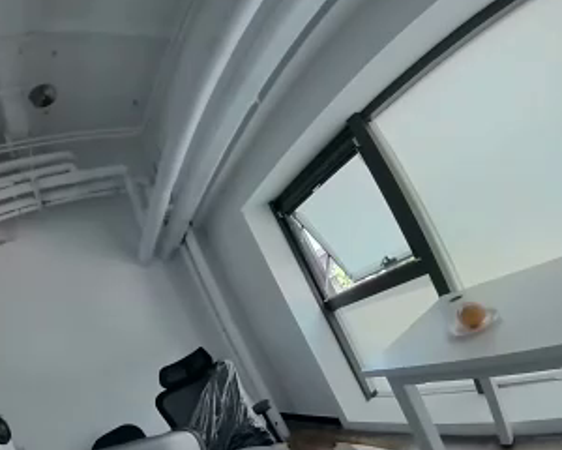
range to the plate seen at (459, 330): 59.3 centimeters.
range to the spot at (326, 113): 139.5 centimeters.
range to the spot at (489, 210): 114.5 centimeters.
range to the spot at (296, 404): 207.0 centimeters.
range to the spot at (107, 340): 202.7 centimeters.
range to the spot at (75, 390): 171.3 centimeters.
